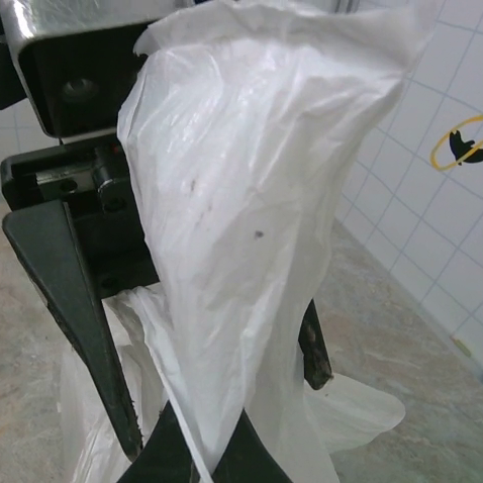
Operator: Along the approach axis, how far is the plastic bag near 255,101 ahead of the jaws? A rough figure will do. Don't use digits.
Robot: Three centimetres
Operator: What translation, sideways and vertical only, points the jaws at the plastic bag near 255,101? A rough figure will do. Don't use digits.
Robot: One centimetre to the right and six centimetres up
